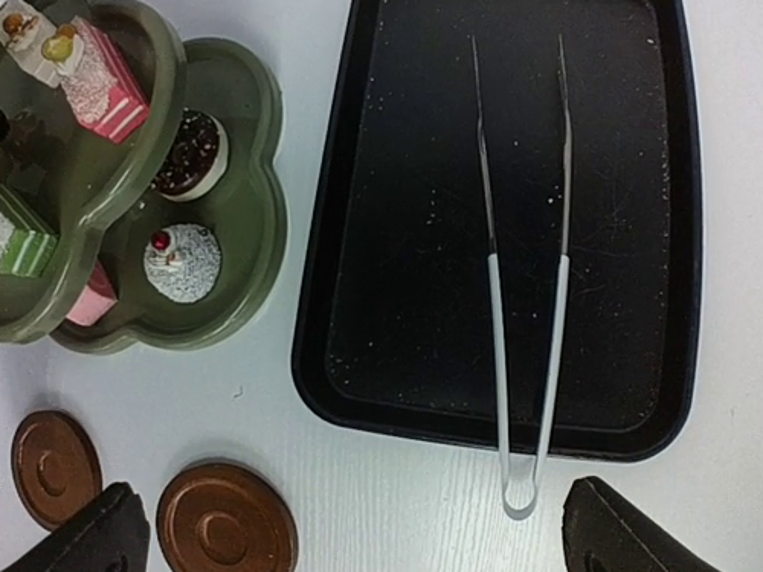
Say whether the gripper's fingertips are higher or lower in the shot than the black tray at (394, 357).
Lower
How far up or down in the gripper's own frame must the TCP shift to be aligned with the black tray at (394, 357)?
Down by 11.5 cm
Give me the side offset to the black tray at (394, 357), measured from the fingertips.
Right by 2.5 cm
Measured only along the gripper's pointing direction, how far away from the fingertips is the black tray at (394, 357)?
19.9 cm
